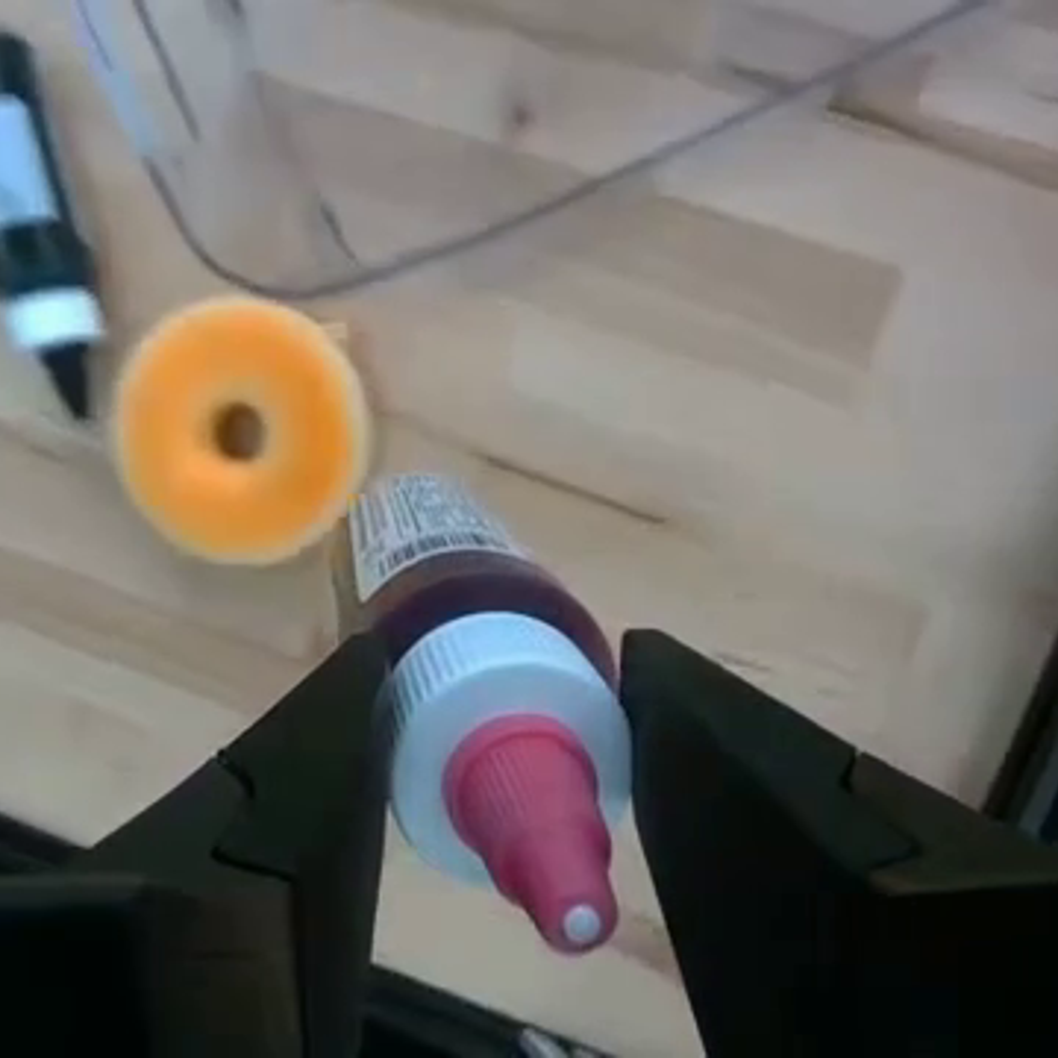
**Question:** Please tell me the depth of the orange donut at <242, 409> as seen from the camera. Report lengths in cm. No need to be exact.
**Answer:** 30 cm

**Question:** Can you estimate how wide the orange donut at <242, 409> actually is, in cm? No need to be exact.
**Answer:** 8 cm

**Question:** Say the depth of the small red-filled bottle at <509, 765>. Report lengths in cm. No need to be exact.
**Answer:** 10 cm

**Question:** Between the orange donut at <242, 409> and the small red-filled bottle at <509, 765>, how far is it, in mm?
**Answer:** 222 mm

